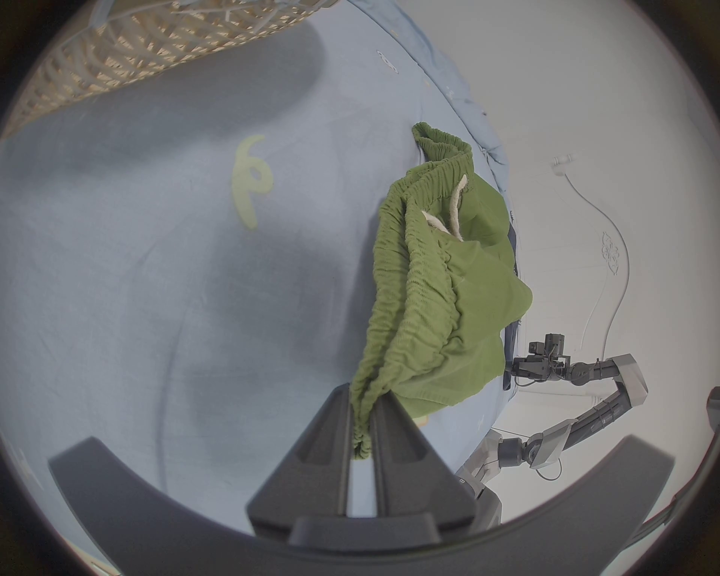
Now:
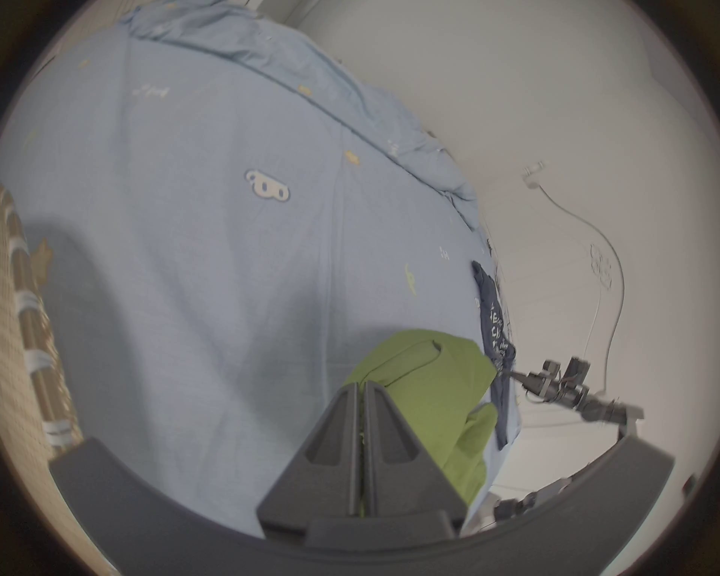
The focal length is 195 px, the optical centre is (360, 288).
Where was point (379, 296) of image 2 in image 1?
hidden
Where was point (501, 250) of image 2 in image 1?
[522, 223]
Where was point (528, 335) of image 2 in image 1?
[536, 301]
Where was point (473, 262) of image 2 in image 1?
hidden
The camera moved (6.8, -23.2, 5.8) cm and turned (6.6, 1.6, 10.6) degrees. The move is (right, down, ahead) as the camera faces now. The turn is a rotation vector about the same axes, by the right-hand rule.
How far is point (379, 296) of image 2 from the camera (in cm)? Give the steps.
Same point in image 1: hidden, so can't triangulate
Estimated depth ≈ 24.4 cm
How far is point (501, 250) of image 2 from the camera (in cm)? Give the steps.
Same point in image 1: (522, 223)
Lens distortion: too large to triangulate
Estimated depth ≈ 93.5 cm
